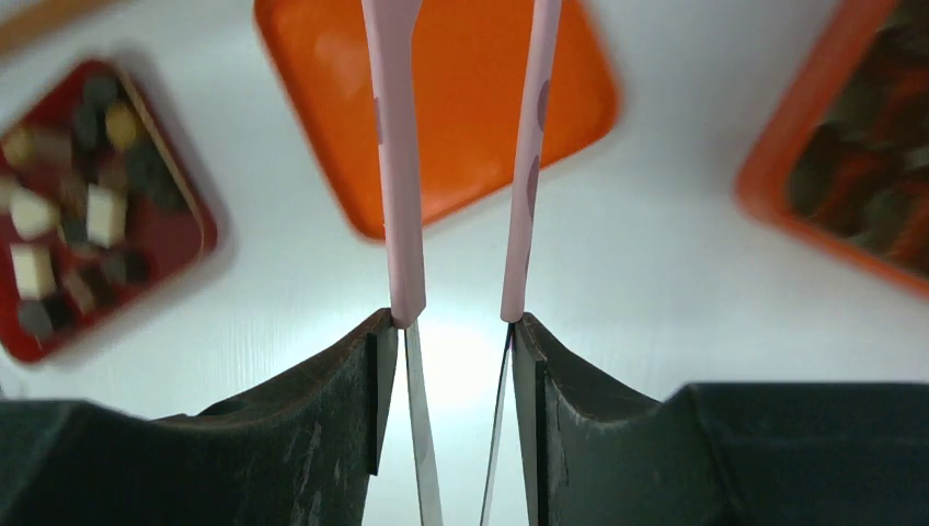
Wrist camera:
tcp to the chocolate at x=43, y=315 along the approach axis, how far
Roughly 0.127 m.
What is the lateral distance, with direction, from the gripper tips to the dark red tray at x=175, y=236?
Something like 0.219 m to the left.
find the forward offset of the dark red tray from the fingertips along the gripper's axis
Close to 0.160 m.
